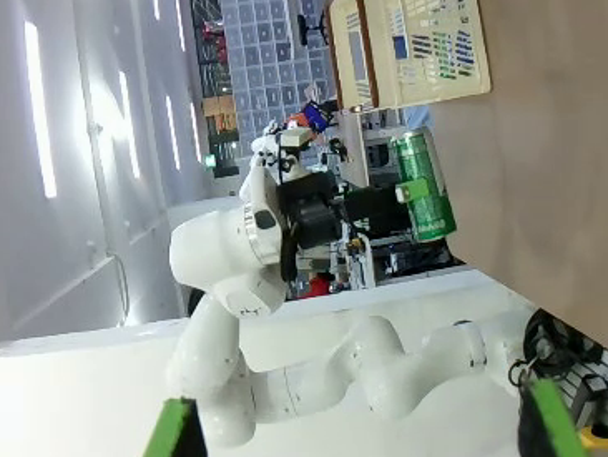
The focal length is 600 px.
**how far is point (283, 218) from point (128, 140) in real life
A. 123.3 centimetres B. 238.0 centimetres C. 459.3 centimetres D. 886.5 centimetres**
C

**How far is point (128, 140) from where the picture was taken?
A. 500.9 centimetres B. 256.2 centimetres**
A

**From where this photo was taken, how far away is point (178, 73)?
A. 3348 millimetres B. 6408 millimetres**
B

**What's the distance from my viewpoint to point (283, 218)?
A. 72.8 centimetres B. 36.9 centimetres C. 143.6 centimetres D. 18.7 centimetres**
A

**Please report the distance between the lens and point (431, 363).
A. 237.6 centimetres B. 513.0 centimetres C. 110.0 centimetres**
C

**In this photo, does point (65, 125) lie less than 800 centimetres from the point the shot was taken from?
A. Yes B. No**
A

